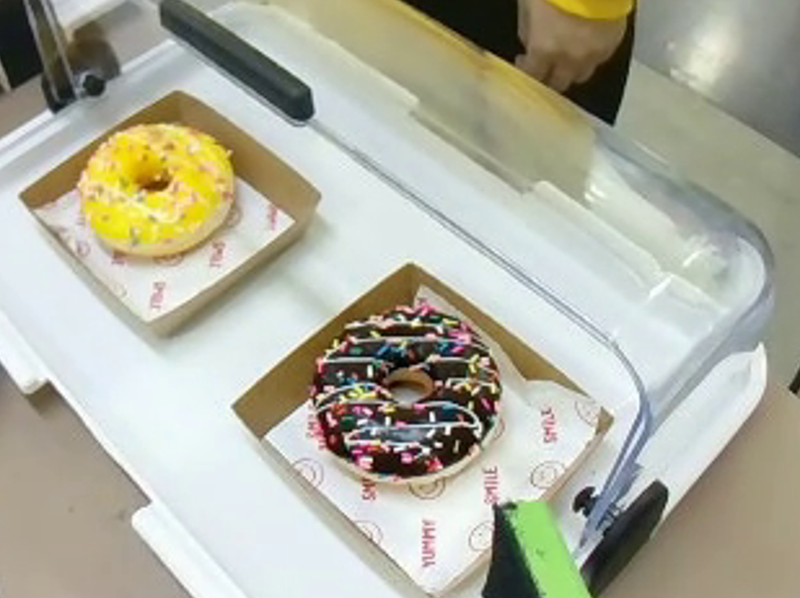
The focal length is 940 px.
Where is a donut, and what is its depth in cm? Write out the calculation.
Pixel: (420, 348)
Endpoints: (317, 419), (497, 370)
Size in pixels = √((497 - 317)² + (419 - 370)²) = 187 px
Physical size ≈ 9.1 cm
Depth = focal length · physical size / size in pixels = 940 · 9.1 / 187 = 45.7 cm
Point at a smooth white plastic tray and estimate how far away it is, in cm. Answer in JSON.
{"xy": [293, 588], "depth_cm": 42.3}
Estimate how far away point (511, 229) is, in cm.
33.6
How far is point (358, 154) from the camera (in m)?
0.358
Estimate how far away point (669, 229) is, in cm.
34.2
